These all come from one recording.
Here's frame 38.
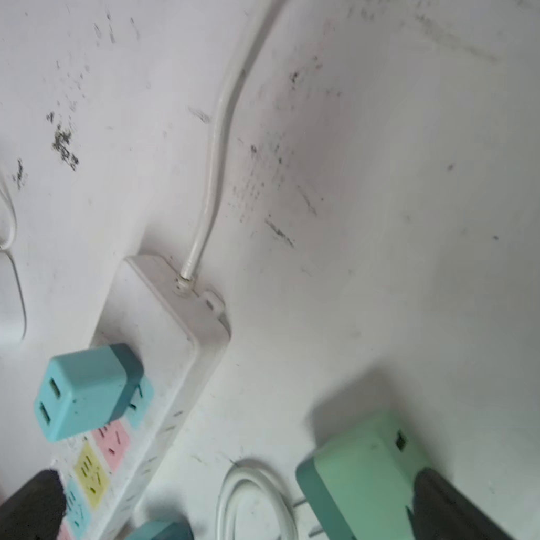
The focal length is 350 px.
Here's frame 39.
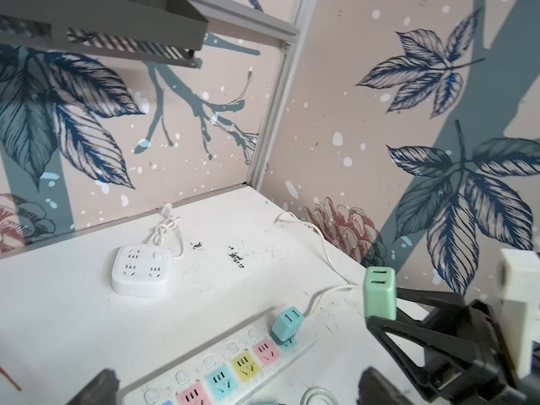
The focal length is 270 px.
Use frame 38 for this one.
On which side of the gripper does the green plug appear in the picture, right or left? right
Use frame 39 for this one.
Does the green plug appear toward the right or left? right
